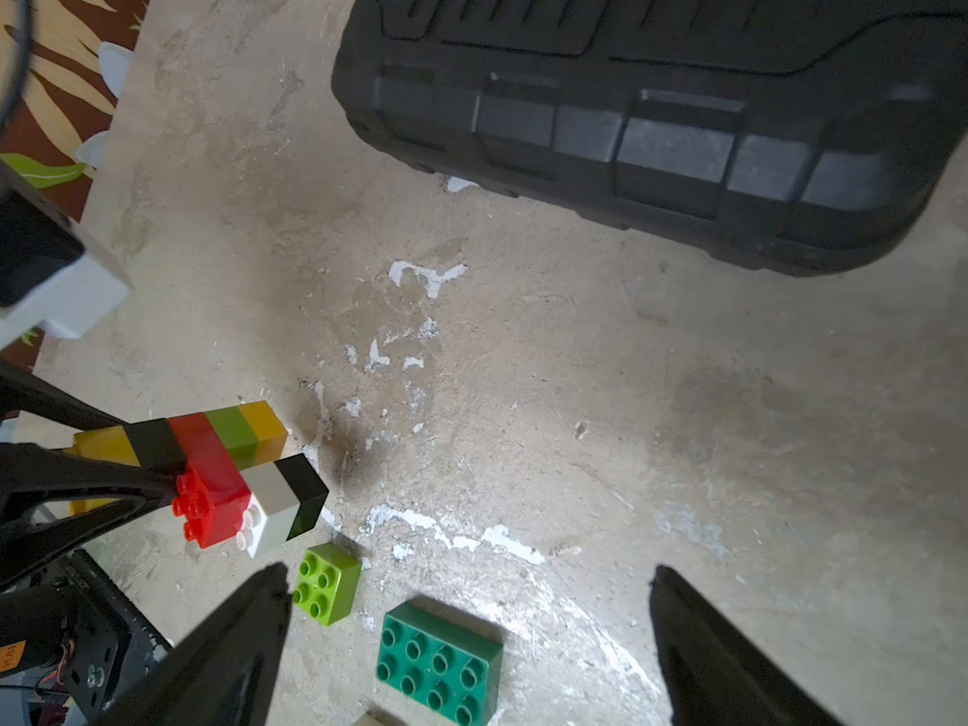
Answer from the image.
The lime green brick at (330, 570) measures 1.4 inches across.
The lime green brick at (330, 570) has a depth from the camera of 9.8 inches.
